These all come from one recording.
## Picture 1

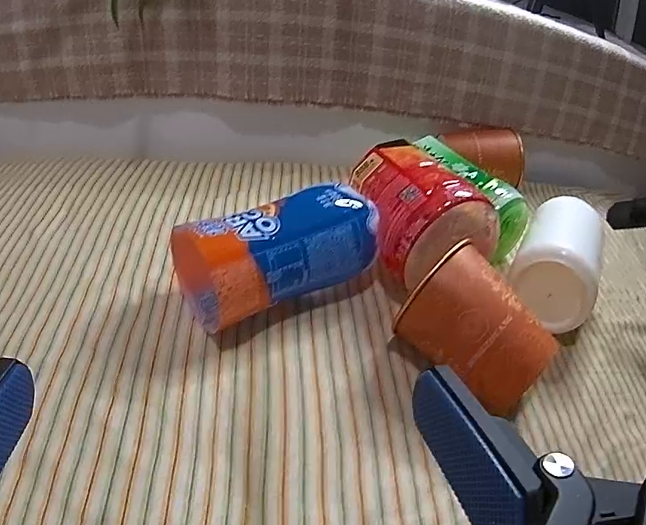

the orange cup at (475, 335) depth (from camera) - 23.7 cm
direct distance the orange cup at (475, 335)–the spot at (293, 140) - 28.8 cm
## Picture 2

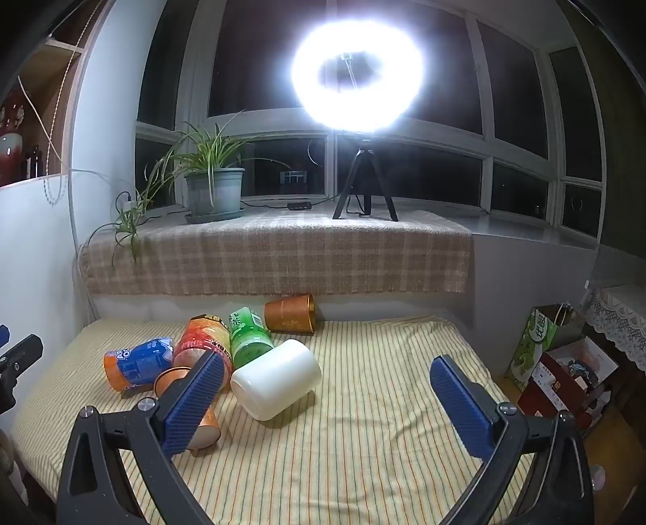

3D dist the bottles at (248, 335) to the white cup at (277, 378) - 9.6 cm
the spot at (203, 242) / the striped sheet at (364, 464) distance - 44.1 cm
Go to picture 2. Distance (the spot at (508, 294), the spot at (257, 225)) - 61.3 cm
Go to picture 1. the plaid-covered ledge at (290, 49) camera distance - 39.0 cm
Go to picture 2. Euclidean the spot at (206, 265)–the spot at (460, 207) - 129.8 cm
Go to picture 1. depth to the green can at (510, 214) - 34.7 cm
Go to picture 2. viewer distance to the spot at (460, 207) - 120.1 cm
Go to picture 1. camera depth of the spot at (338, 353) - 27.4 cm
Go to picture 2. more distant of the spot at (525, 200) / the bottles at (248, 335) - the spot at (525, 200)
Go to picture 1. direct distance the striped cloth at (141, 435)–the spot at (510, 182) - 41.5 cm
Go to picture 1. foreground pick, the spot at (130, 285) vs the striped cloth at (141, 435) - the striped cloth at (141, 435)
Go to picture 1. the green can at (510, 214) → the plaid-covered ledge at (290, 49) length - 24.2 cm
